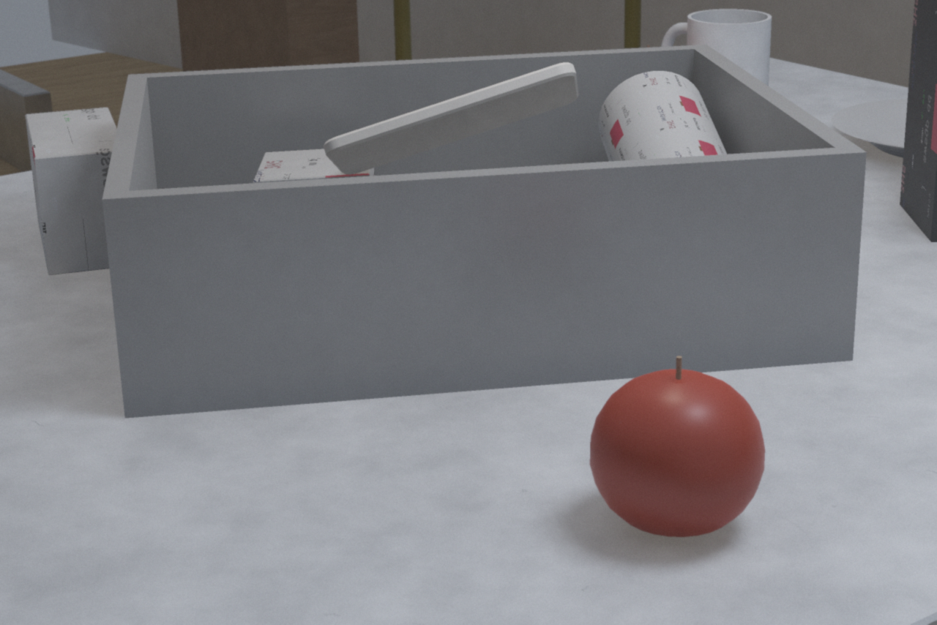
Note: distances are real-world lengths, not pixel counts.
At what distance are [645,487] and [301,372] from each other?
0.242 metres

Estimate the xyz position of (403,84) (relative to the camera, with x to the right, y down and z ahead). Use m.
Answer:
(-0.044, -0.155, 1.114)

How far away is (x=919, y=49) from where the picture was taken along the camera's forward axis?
3.688ft

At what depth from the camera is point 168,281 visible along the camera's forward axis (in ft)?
2.751

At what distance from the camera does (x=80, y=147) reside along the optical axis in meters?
1.076

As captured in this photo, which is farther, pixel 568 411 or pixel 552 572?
pixel 568 411

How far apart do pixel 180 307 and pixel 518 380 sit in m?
0.185

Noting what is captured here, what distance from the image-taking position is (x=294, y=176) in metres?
0.989

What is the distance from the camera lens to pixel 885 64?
3.514 meters

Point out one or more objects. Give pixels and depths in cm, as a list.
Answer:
- box (71, 185): 106.5 cm

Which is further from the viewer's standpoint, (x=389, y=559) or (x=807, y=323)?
(x=807, y=323)

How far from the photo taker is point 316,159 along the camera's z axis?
103.6 cm

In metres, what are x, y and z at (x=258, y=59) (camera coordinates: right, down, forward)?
(-0.465, -0.561, 3.630)

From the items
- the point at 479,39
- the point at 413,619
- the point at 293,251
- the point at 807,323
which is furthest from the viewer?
the point at 479,39

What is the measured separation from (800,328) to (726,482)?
0.231 metres

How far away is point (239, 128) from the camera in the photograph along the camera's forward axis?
1.108 metres

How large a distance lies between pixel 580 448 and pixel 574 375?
0.084m

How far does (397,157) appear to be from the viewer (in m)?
0.980
